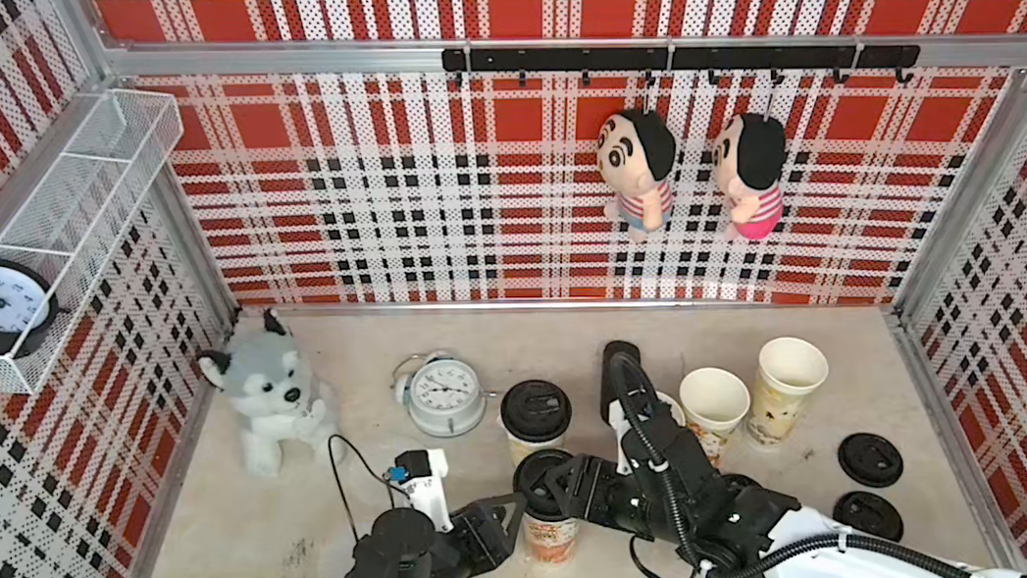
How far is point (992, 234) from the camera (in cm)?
106.4
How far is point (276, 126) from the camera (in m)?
1.008
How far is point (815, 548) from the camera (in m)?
0.555
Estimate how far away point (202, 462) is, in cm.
106.4
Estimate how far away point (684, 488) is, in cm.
62.9
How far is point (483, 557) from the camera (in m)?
0.725
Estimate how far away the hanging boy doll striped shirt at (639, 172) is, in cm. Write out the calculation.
Actual size ≈ 16.7 cm
Edge pixels: (639, 108), (639, 236)
Size in the image = 236 - 108 = 128 px
Focal length ≈ 720 px
Depth = focal length * actual size / size in the image = 720 * 16.7 / 128 = 93.9 cm
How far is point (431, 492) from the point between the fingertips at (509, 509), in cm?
12.3
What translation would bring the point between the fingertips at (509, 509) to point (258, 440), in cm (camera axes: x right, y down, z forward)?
-35.2, -6.6, 16.0
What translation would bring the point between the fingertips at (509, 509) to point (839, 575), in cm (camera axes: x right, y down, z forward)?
25.6, -0.6, -29.8
